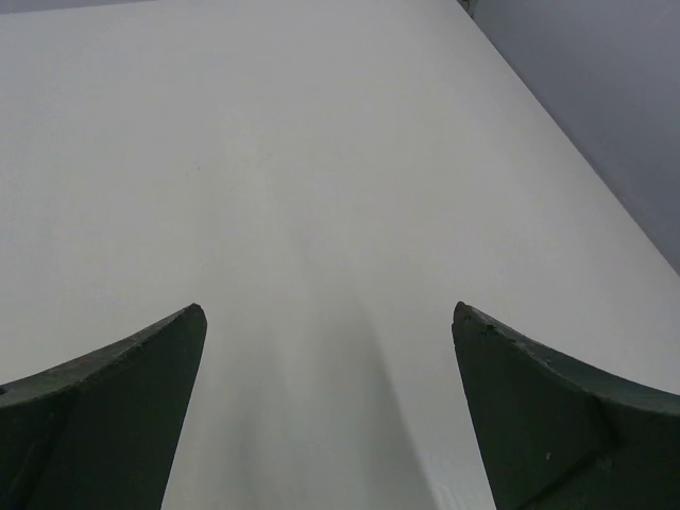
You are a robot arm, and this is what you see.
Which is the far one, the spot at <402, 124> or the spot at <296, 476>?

the spot at <402, 124>

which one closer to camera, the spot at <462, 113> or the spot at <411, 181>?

the spot at <411, 181>

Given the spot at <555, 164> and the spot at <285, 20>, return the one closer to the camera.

the spot at <555, 164>

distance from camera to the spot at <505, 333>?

approx. 12 cm

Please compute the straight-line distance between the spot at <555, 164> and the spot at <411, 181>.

approx. 12 cm

